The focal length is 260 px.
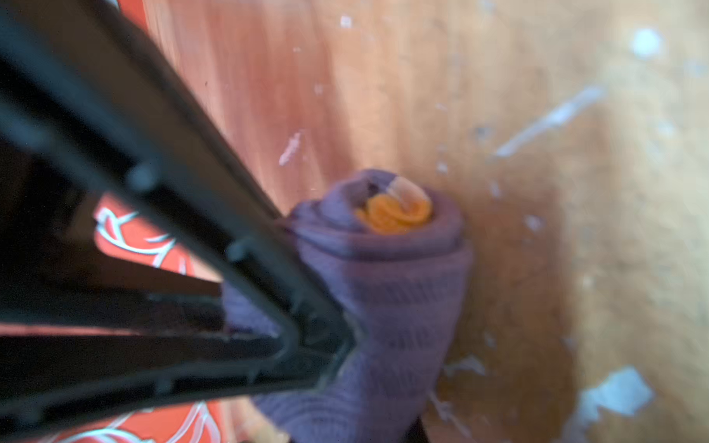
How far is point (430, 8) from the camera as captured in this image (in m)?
0.070

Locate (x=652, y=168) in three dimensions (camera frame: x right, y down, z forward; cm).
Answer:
(5.2, -0.9, 4.6)

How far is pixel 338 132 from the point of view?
0.108 meters

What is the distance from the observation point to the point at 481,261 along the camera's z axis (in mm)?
72

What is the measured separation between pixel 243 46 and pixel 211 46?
72mm

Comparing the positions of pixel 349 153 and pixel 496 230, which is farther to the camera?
pixel 349 153

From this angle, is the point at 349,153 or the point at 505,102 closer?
the point at 505,102

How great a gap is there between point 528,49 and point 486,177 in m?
0.027

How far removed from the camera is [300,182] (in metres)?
0.139

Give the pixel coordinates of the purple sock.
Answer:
(399, 298)

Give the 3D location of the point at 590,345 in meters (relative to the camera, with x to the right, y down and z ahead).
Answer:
(0.051, 0.025, 0.057)

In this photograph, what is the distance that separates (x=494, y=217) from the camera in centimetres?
6.7

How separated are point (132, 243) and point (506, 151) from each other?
0.562 meters

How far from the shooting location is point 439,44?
0.070 meters

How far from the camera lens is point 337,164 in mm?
112

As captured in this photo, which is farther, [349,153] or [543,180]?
[349,153]

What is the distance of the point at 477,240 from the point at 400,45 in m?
0.059

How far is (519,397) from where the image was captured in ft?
0.231
